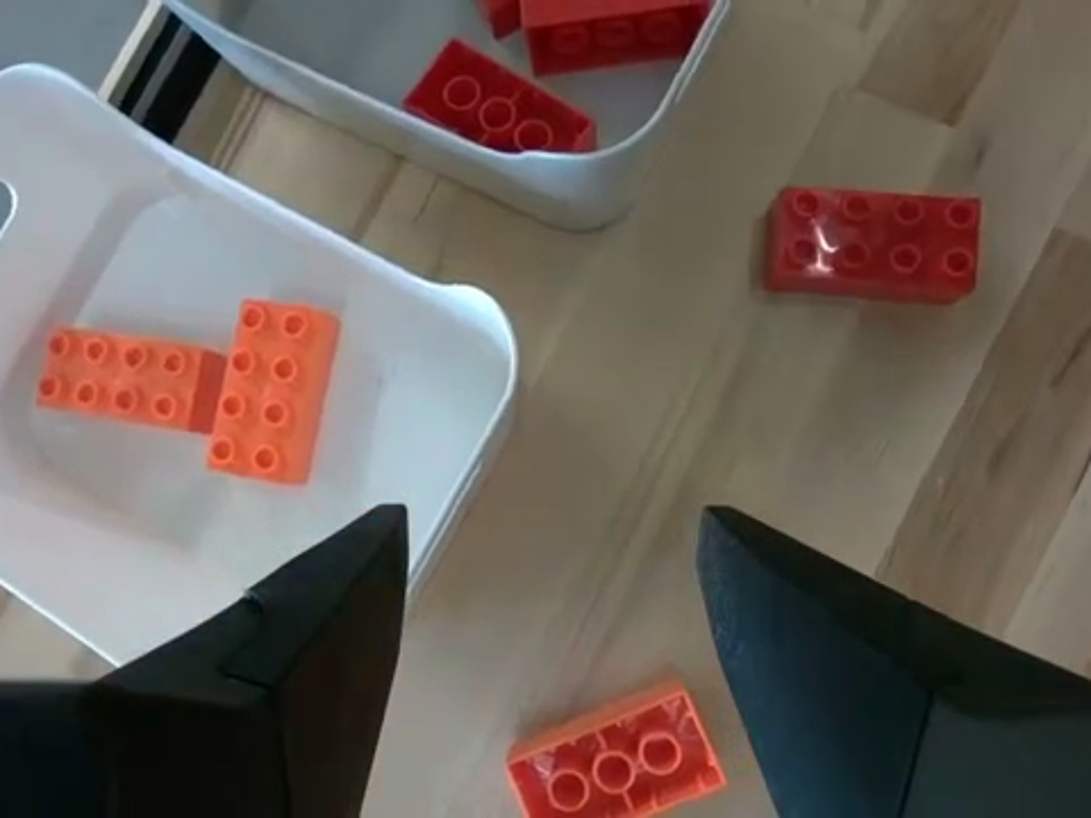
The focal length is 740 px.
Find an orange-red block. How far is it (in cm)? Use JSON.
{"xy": [612, 750], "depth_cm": 23.3}
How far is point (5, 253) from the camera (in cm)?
25.5
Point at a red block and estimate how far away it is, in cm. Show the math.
Location: (876, 239)
Edges: (767, 238), (978, 252)
Span in pixels = sqrt((978 - 767)**2 + (252 - 238)**2) = 211 px
True span ~ 6.5 cm
Distance = focal length * true span / span in pixels = 740 * 6.5 / 211 = 22.8 cm
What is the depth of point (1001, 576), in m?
0.242
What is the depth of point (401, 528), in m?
0.099
